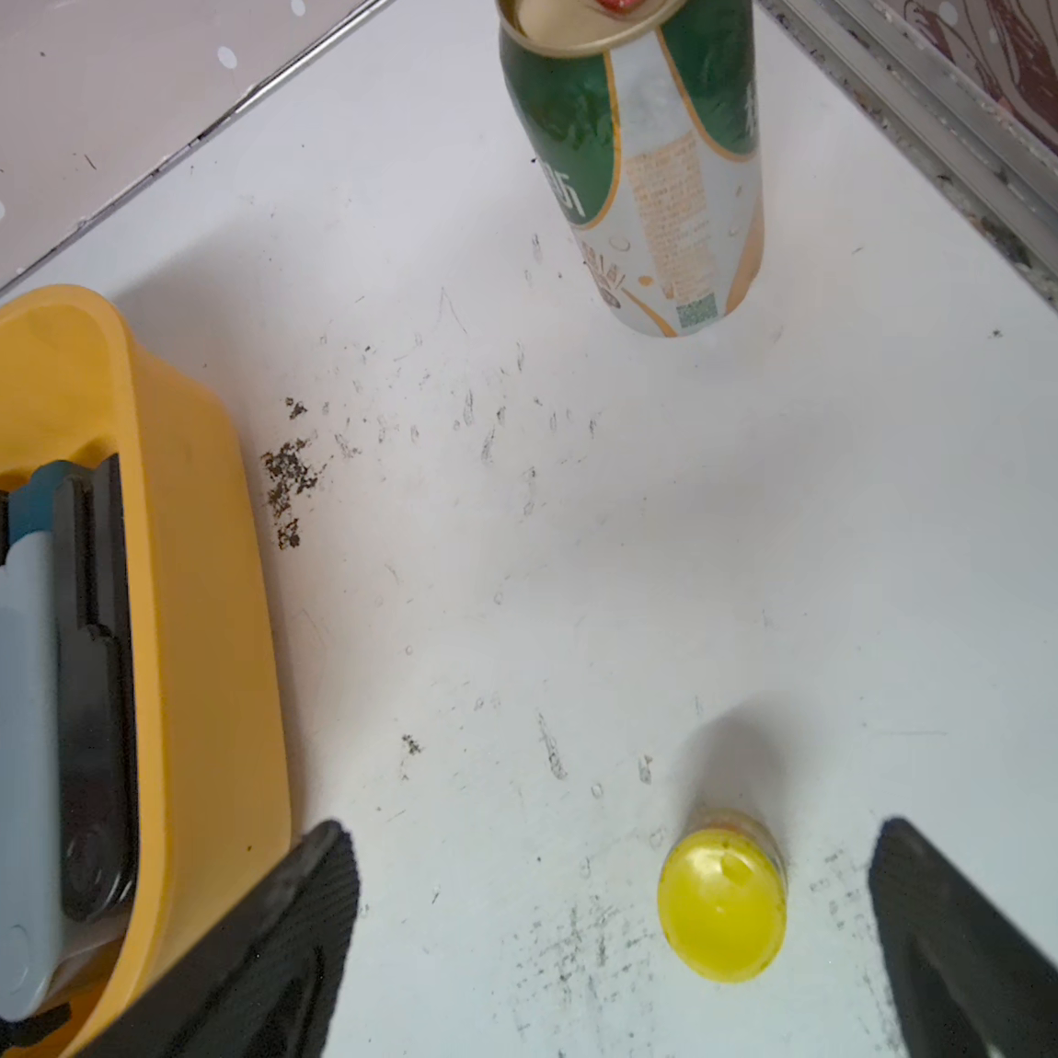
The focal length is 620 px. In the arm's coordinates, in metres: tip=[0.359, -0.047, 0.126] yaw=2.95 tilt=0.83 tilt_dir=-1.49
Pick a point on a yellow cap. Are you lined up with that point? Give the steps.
Yellow cap: pixel (719, 895)
Where the gripper would land if it went straight down: (716, 788)
Offset right in the image ~ 0.004 m
Offset up in the image ~ -0.021 m
Image right, in the arm's axes = (cos(yaw), sin(yaw)) = (cos(2.95), sin(2.95)) = (-0.982, 0.190)
Image up, in the arm's axes = (-sin(yaw), cos(yaw)) = (-0.190, -0.982)
Move = offset right * image right + offset up * image up = 0.004 * (-0.982, 0.190) + (-0.021) * (-0.190, -0.982) = (0.000, 0.021) m
New position = tip + move = (0.359, -0.047) + (0.000, 0.021) = (0.359, -0.026) m
Distance to move = sqrt(0.000**2 + 0.021**2) = 0.021 m
Lined up (within 0.02 m)? 0.021 >= 0.02, so no
